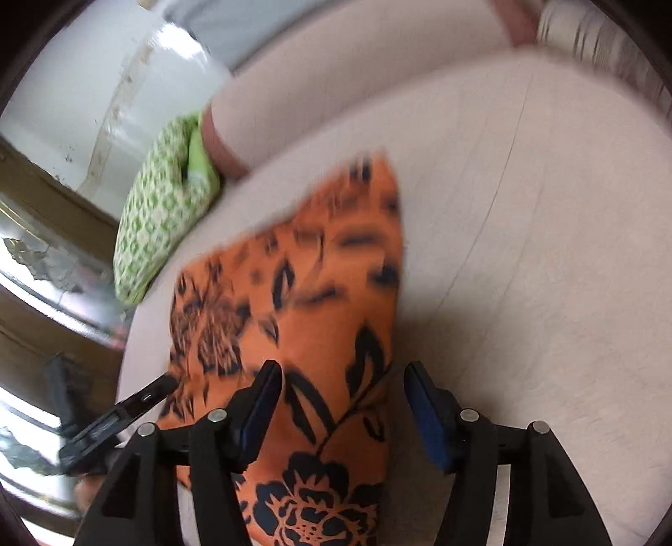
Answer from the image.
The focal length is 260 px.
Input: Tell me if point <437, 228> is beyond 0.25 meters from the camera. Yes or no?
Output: no
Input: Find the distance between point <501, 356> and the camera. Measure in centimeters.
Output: 13.2 centimeters
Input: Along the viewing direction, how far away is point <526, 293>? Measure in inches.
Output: 5.4 inches
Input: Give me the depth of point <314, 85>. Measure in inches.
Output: 14.5 inches
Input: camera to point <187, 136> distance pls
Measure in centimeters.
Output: 52.5 centimeters
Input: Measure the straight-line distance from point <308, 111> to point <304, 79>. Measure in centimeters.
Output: 7.1 centimeters
